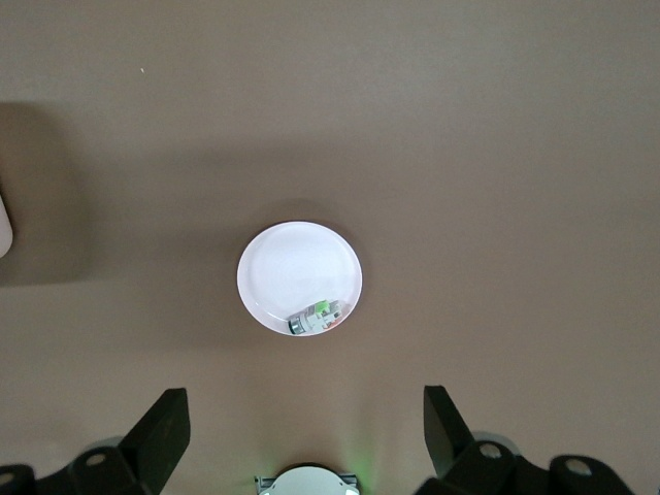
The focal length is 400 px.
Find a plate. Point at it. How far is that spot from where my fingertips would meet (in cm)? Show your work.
Where the fingertips would meet: at (305, 394), depth ~ 16.4 cm
Plate: at (300, 270), depth ~ 60.0 cm
Forward = object depth - fingertip depth = 60.0 - 16.4 = 43.6 cm
Right of the fingertips ~ -3.7 cm
Down from the fingertips ~ -2.7 cm
Straight-line distance = sqrt(forward**2 + right**2 + down**2) = sqrt(43.6**2 + (-3.7)**2 + (-2.7)**2) = 43.8 cm
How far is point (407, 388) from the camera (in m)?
0.68
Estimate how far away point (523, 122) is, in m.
0.54
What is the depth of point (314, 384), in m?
0.67
